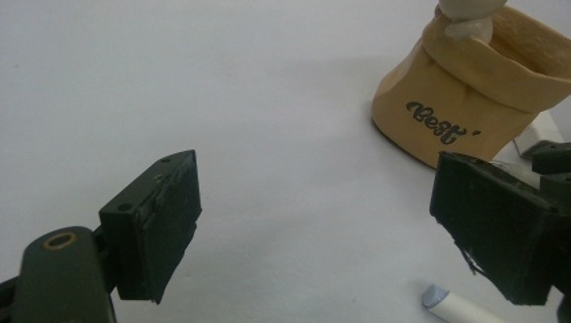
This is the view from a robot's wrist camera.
Need the closer of the spot at (428, 123) and the spot at (473, 72) to the camera.
the spot at (473, 72)
Give the depth of the spot at (550, 54) relative to the camera.
about 160 millimeters
does the spot at (443, 62) exceed 220 millimeters in distance from the camera
no
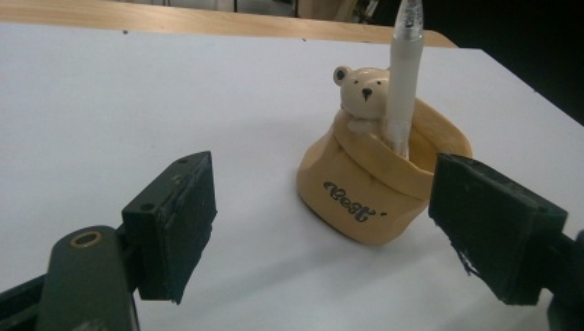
Need the closer of the spot at (249, 26) and the spot at (245, 126) to the camera.
the spot at (245, 126)
Give the depth of the spot at (398, 148) relative to the camera.
about 150 millimeters
does the spot at (540, 108) exceed 800 millimeters in distance from the camera
no
